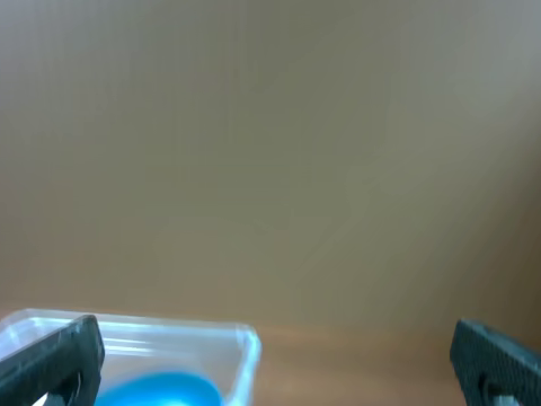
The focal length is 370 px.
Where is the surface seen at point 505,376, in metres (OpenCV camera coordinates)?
(0.048, 0.036, 0.072)

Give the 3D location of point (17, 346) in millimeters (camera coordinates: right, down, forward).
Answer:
(-380, 217, 563)

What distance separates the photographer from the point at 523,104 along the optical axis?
1.860ft

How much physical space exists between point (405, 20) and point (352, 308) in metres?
0.524

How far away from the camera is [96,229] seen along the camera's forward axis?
76.8cm

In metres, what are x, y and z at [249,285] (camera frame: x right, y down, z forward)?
(-0.041, 0.169, 0.748)

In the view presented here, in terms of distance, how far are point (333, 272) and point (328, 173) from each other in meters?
0.197

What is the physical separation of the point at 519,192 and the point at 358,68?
0.349 metres

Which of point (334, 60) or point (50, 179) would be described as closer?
point (334, 60)

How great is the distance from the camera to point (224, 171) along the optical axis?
684 mm

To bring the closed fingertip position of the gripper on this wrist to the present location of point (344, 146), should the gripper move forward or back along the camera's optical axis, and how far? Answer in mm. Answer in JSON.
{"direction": "forward", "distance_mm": 539}

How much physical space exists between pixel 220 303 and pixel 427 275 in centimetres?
41.9

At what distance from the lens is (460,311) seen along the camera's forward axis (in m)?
0.689

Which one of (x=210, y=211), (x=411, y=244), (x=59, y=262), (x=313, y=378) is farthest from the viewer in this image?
(x=59, y=262)

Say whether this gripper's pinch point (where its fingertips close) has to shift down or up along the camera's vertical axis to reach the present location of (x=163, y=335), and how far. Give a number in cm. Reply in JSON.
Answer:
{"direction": "down", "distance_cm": 16.1}

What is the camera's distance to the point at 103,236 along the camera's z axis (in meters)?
0.770

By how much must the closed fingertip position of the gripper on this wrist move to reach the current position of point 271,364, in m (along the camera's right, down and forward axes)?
(-0.002, 0.256, 0.562)

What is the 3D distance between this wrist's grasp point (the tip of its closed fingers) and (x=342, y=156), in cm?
57.1

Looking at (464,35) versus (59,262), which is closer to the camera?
(464,35)

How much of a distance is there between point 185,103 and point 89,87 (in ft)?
0.596

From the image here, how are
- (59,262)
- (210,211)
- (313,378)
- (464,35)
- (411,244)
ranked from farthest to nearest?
1. (59,262)
2. (210,211)
3. (411,244)
4. (313,378)
5. (464,35)

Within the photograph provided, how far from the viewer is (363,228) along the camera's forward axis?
67.3 centimetres

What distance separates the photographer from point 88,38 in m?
0.647

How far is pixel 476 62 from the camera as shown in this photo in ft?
1.839

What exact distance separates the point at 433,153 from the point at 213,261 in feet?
1.513

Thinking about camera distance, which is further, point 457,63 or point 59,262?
point 59,262

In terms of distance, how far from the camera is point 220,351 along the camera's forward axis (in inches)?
21.11
